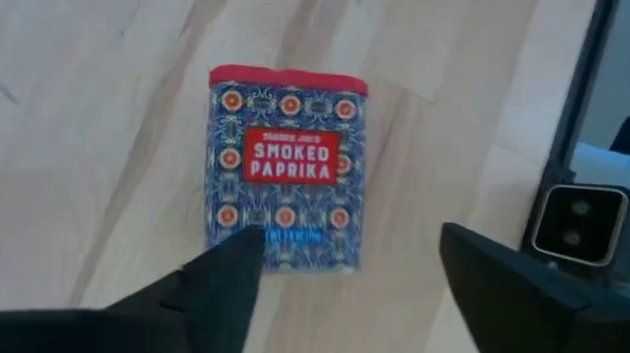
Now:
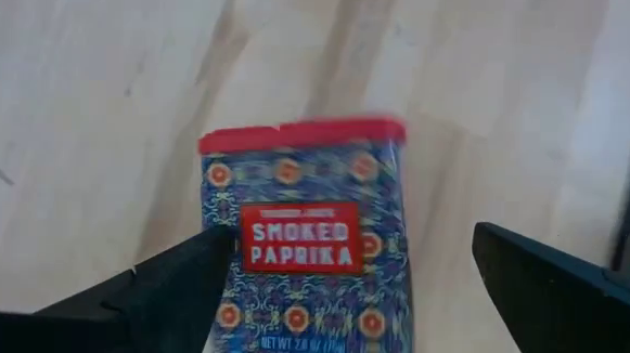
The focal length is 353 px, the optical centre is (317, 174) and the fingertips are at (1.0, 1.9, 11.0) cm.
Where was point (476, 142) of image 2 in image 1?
[422, 102]
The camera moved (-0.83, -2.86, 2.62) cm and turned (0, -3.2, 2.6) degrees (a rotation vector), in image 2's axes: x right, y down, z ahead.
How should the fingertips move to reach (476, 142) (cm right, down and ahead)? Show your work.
In image 1: (422, 102)
Lens distortion: small
With the camera's turn undone = (422, 102) rotated by (0, 3.2, -2.6) degrees = (440, 95)
Disparity in y = 95 - 142 = -47 px
Pixels from centre = 95 - 174 = -79 px
Depth = (focal length · move down - pixels from centre · move ahead) / disparity = (353 · (-2.86) - (-79) · 2.62) / (-47) = (-1009.58 - (-206.98)) / (-47) = -802.6 / (-47) = 17.1 cm
Right of the camera = (x - centre x) · depth / focal length = (476 - 317) · 17.1 / 353 = 7.7 cm
Down from the camera = (y - centre y) · depth / focal length = (142 - 174) · 17.1 / 353 = -1.6 cm
From the fingertips = (right, down, depth) - fingertips = (7.7, -1.6, 17.1) - (1.0, 1.9, 11.0) = (6.7, -3.5, 6.1) cm
Would the fingertips close on that exact spot? no
